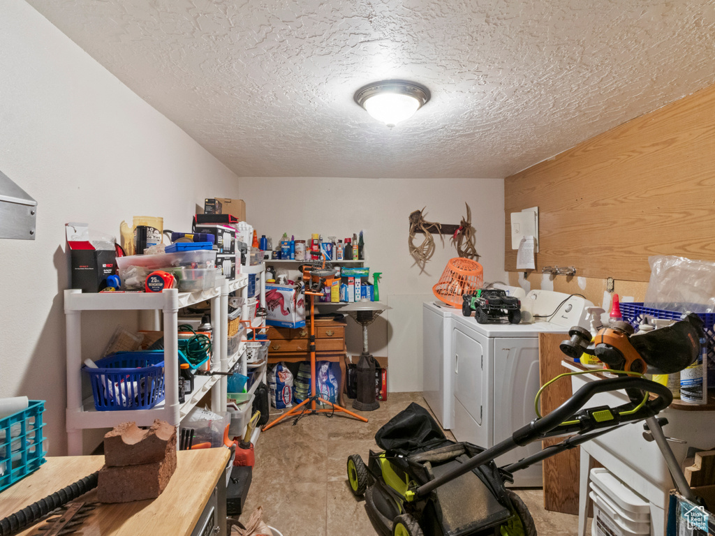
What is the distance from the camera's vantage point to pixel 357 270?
375 centimetres

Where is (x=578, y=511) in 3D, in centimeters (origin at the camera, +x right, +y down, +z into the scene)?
(123, 135, 209)

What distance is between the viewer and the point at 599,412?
0.98 metres

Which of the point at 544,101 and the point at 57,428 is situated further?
the point at 544,101

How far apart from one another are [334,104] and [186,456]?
1744 millimetres

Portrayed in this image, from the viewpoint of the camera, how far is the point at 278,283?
356 centimetres

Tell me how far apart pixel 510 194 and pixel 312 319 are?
236cm

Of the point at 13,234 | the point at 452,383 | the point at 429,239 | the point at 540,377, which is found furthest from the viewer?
the point at 429,239

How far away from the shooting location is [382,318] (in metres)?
3.97

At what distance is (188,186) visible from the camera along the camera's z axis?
254 cm

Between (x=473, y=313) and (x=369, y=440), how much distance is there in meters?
1.26

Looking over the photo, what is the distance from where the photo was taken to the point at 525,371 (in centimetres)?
239

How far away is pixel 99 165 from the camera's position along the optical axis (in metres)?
1.58

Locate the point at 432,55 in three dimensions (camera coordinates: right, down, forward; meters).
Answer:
(0.30, -0.86, 1.52)

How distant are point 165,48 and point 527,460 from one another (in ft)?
6.60

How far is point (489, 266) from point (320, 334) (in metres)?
1.93

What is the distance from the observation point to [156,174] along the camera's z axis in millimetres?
2092

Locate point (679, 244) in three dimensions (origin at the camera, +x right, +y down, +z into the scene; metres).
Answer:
(1.65, -0.12, 1.94)

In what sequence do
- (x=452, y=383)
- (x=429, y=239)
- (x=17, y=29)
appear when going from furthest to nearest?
(x=429, y=239)
(x=452, y=383)
(x=17, y=29)

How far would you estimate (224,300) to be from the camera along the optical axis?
2.08m

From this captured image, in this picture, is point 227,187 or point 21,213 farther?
point 227,187

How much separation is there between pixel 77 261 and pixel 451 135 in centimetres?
221

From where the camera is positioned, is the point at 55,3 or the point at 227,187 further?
the point at 227,187
